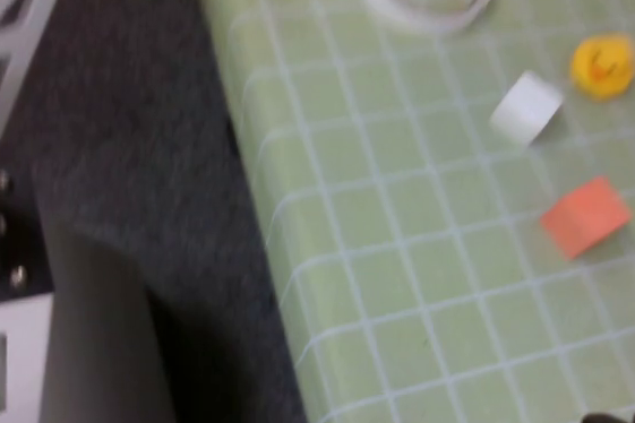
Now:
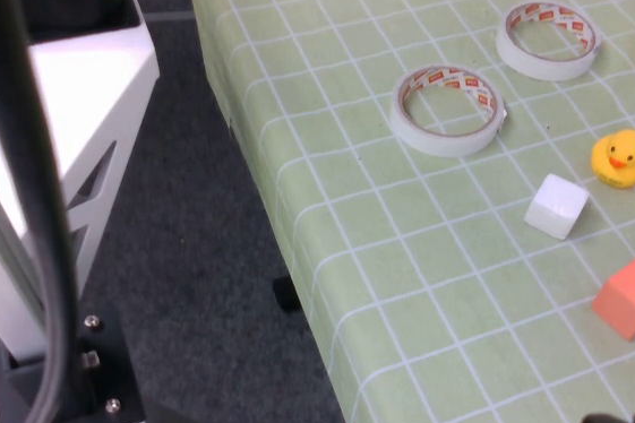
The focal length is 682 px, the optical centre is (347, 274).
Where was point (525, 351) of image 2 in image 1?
[465, 257]
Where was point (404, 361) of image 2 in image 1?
[342, 252]
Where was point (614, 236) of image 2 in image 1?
[578, 150]
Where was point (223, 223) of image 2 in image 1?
[179, 46]
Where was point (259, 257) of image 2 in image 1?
[215, 90]
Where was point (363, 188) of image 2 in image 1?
[325, 57]
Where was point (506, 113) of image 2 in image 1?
out of view
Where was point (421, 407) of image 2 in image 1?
[353, 302]
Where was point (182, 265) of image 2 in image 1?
[131, 86]
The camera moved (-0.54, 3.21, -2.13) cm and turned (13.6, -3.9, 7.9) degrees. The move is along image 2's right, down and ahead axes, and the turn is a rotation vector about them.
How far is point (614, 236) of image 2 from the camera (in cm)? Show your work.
Match in image 1: (578, 150)
Lens distortion: small
With the camera's turn undone = (578, 150) rotated by (-13.6, 3.9, -7.9) degrees = (617, 278)
Disparity in y = 278 − 236 = 42 px
Pixels from centre = 278 − 274 = 4 px
Depth = (focal length × move down − pixels from centre × move ahead) / disparity = (682 × 3.21 − 4 × (-2.13)) / 42 = (2189.22 − (-8.52)) / 42 = 2197.74 / 42 = 52.3 cm
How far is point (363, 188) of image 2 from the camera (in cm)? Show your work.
Match in image 1: (325, 57)
Lens distortion: small
With the camera's turn undone = (325, 57) rotated by (-13.6, 3.9, -7.9) degrees = (354, 227)
Disparity in y = 227 − 188 = 39 px
Pixels from centre = 227 − 274 = -47 px
Depth = (focal length × move down − pixels from centre × move ahead) / disparity = (682 × 3.21 − (-47) × (-2.13)) / 39 = (2189.22 − 100.11) / 39 = 2089.11 / 39 = 53.6 cm
